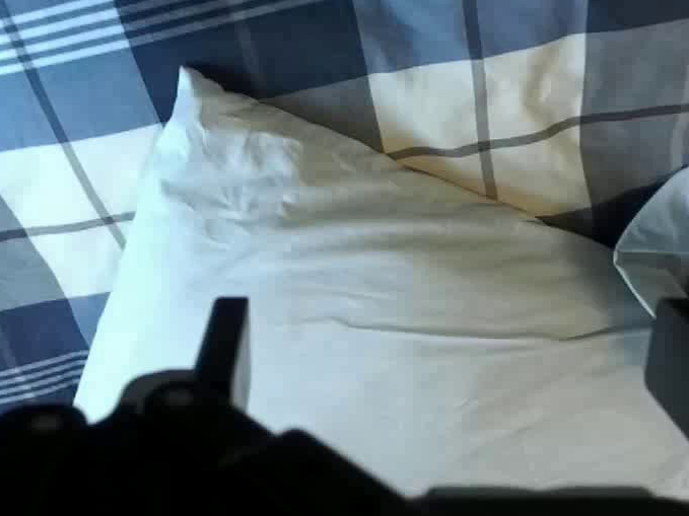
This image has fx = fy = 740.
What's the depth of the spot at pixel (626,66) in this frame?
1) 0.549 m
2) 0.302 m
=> 1
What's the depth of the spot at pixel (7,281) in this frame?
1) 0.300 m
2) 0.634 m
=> 2
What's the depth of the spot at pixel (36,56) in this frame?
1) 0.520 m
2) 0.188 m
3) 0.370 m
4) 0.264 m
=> 1
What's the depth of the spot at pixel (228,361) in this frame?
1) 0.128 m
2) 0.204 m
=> 1
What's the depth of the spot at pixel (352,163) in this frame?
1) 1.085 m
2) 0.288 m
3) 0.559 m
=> 3
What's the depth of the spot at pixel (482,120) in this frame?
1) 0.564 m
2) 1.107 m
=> 1
